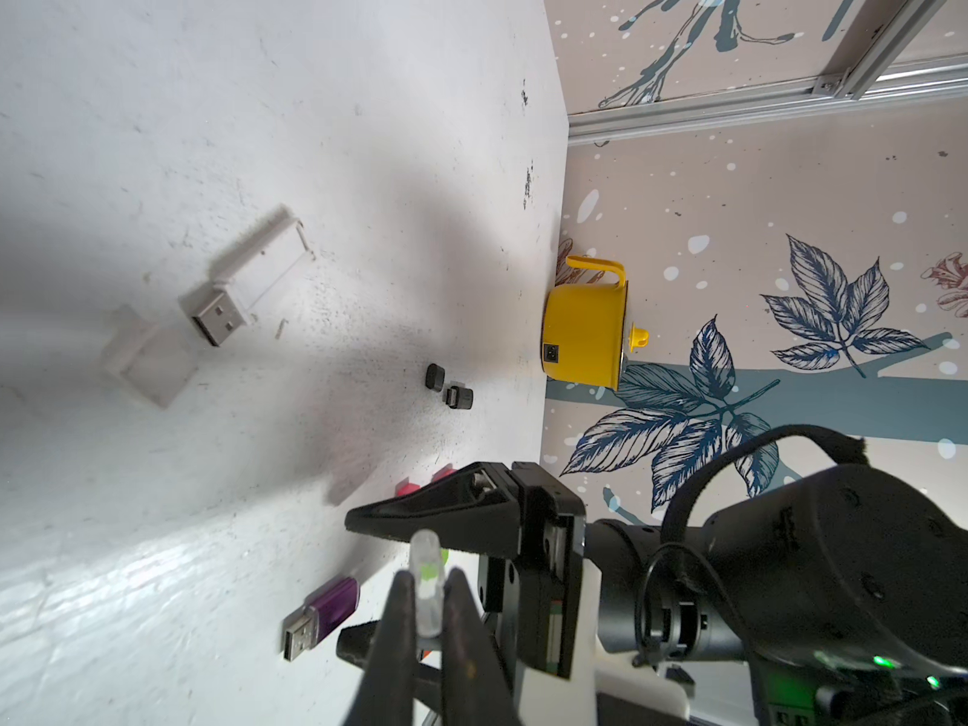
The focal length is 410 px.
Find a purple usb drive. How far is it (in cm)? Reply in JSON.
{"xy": [322, 616], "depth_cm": 18.6}
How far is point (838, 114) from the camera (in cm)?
65.0
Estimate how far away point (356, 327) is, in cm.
20.5
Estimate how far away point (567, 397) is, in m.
0.805
